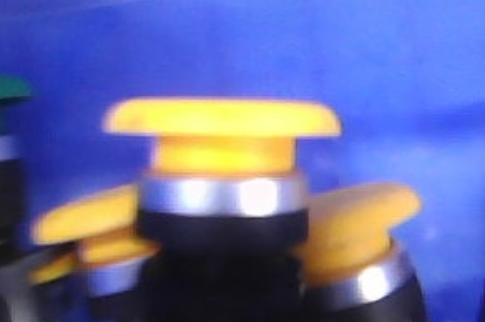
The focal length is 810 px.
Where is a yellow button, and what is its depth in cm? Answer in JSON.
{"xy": [352, 218], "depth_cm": 14.5}
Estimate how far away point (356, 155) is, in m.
0.178
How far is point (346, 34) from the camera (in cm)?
17.9
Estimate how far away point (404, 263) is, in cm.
15.0
